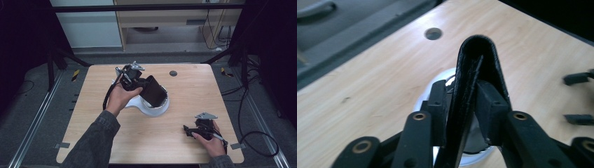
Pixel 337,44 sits 121 centimetres from the camera.
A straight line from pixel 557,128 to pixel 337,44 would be 147 centimetres long.
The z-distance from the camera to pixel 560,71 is 35 centimetres.
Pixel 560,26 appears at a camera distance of 117 centimetres.
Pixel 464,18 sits 45 centimetres from the camera.
